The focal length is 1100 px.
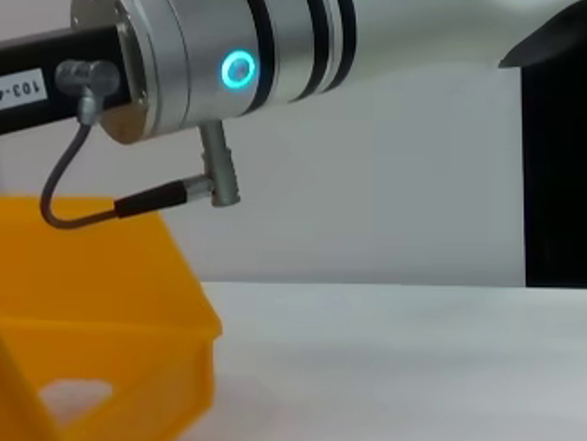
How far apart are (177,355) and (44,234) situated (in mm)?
100

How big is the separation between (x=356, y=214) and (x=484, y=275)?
104 mm

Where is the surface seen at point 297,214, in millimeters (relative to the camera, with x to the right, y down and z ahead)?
(3, -5, 831)

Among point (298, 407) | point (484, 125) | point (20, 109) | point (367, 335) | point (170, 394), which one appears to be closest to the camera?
point (20, 109)

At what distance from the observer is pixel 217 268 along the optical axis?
0.85m

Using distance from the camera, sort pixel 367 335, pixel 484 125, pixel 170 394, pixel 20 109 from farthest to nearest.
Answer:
pixel 484 125, pixel 367 335, pixel 170 394, pixel 20 109

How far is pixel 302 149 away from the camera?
2.690 feet

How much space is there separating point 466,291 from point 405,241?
67 mm

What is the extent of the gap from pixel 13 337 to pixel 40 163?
0.35 meters

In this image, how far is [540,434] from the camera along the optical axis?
1.757 feet

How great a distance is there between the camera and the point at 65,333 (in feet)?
1.74

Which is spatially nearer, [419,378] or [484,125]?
[419,378]

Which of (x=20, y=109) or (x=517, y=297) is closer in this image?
(x=20, y=109)

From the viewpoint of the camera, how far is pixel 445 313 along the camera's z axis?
73.0 cm

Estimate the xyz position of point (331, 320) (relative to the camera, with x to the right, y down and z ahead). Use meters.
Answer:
(0.025, 0.066, 0.728)

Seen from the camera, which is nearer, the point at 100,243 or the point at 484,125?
the point at 100,243

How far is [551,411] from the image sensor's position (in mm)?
562

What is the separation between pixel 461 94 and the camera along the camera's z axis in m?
0.79

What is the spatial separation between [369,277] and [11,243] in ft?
1.15

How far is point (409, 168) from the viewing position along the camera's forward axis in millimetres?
806

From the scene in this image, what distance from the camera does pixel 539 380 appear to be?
23.83 inches

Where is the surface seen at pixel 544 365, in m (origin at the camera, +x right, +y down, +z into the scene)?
(0.141, 0.082, 0.627)
